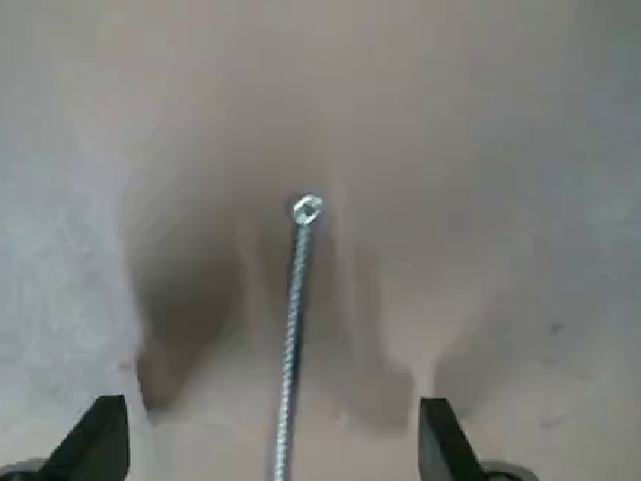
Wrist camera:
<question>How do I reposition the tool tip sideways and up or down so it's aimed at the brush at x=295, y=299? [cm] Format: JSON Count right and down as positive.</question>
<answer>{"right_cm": 0.5, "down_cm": -3.3}</answer>
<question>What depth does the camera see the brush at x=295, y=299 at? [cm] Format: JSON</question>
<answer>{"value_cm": 14.7}</answer>
